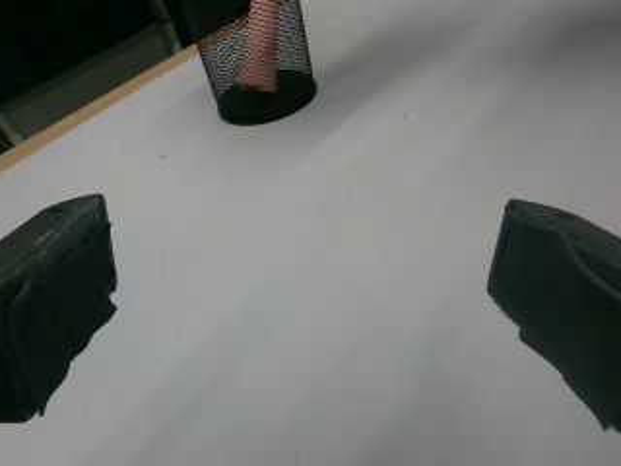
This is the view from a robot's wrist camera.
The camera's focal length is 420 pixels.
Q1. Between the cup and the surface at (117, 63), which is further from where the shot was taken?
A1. The surface at (117, 63)

